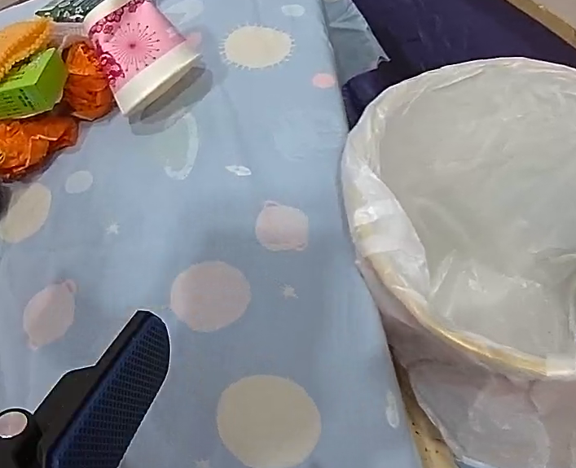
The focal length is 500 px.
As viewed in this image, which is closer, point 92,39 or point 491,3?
point 92,39

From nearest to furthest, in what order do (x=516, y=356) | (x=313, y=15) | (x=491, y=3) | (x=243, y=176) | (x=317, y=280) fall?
(x=516, y=356) < (x=317, y=280) < (x=243, y=176) < (x=313, y=15) < (x=491, y=3)

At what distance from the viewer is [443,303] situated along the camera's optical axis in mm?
479

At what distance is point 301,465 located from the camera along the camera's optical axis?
9.28 inches

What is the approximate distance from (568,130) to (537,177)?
5.7cm

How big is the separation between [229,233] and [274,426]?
12.5cm

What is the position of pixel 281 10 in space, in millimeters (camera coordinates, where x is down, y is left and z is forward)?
(-216, 12, 462)

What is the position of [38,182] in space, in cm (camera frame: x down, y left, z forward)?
(-3.5, 20.0, 36.7)

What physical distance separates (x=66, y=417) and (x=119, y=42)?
0.33 metres

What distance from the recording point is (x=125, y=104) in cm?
35.9

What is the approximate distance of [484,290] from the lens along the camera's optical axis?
1.587 ft

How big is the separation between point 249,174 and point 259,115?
5.9 centimetres

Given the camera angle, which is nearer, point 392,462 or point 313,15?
point 392,462

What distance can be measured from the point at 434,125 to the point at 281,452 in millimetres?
257

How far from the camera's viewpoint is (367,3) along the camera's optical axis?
2.641 feet

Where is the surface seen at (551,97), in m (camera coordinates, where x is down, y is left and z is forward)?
(-0.105, -0.203, 0.345)

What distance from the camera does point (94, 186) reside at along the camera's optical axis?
0.35m

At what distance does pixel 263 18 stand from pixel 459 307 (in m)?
0.35

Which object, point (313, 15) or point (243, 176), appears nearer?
point (243, 176)

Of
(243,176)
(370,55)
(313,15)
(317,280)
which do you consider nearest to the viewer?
(317,280)

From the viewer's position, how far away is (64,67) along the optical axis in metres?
0.35

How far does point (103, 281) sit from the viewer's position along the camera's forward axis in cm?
30.9

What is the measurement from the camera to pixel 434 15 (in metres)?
0.64
